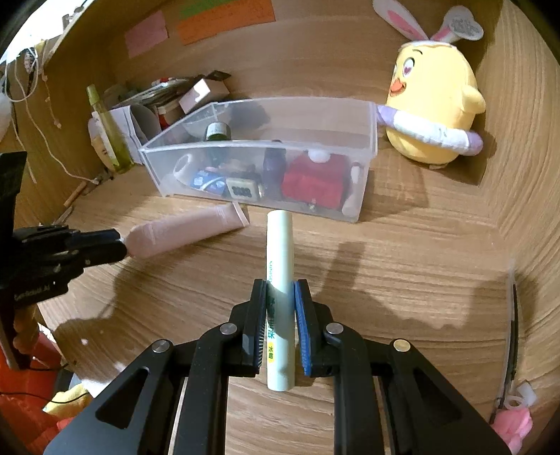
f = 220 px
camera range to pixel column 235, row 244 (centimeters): 19.6
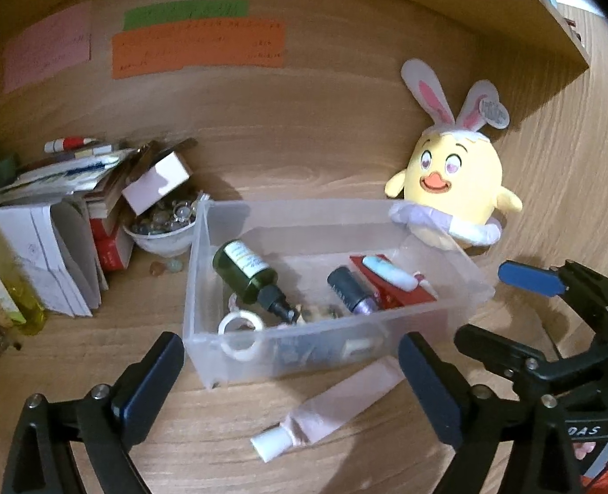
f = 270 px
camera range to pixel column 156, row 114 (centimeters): 26.6
